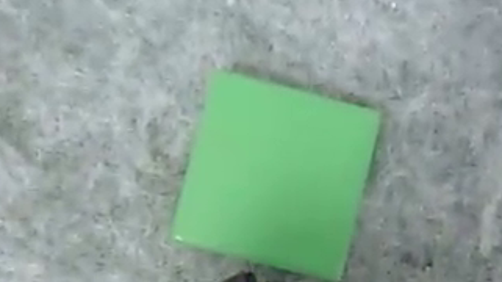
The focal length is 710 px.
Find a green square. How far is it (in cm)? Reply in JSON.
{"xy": [280, 162], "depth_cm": 14.4}
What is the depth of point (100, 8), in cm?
14.3
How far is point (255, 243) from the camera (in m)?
0.14
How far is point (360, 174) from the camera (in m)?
0.15
